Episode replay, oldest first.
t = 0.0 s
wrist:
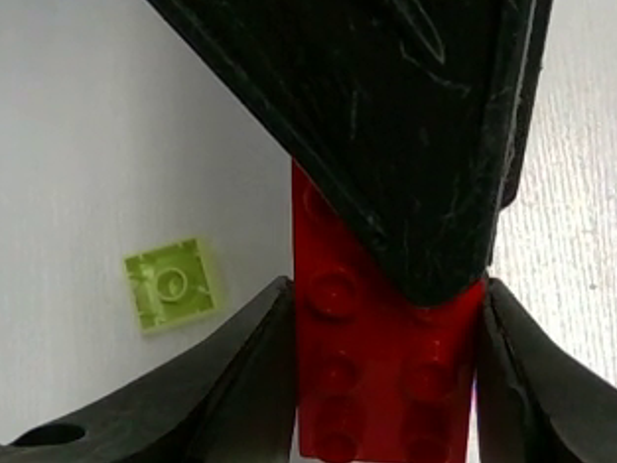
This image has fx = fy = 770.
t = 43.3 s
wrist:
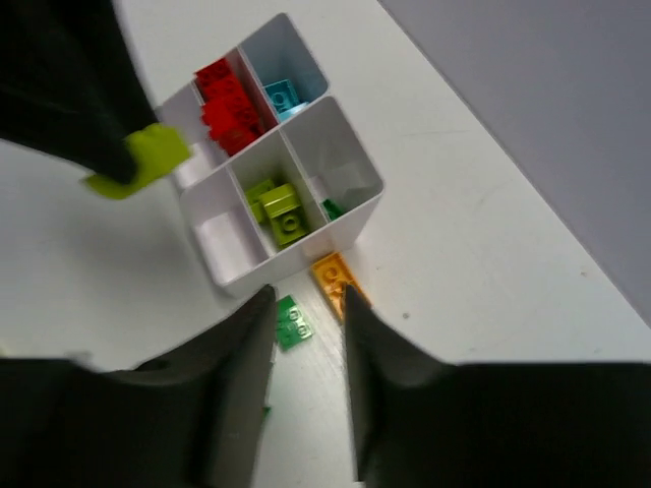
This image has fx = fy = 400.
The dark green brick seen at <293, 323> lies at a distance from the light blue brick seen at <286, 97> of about 22.4 cm.
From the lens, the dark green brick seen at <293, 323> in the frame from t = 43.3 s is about 37.5 cm away.
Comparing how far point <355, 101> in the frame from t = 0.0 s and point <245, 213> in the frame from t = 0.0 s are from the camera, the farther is point <245, 213> in the frame from t = 0.0 s.
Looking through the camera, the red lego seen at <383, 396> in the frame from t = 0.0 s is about 13.5 cm away.
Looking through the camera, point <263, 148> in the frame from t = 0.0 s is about 34.1 cm away.
